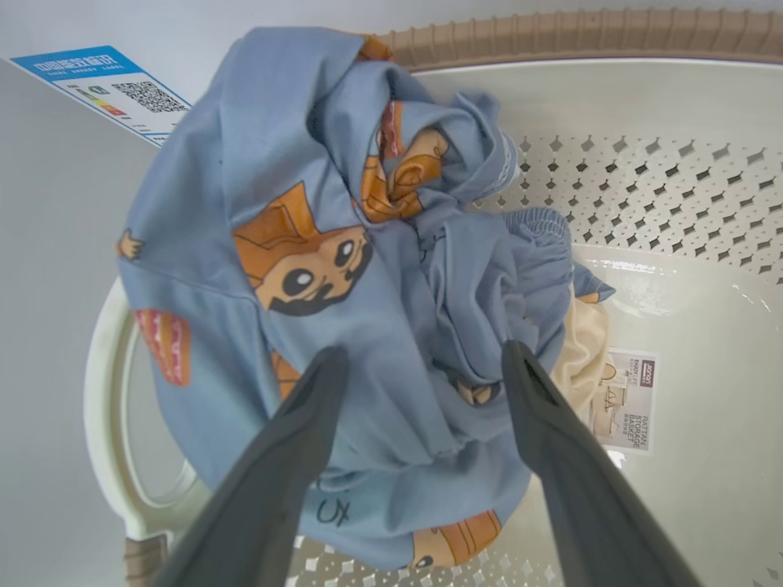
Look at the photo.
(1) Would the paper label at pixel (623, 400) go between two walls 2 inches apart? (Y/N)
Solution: Y.
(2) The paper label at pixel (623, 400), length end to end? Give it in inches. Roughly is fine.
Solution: 2
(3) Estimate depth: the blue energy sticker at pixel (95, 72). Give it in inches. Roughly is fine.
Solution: 6
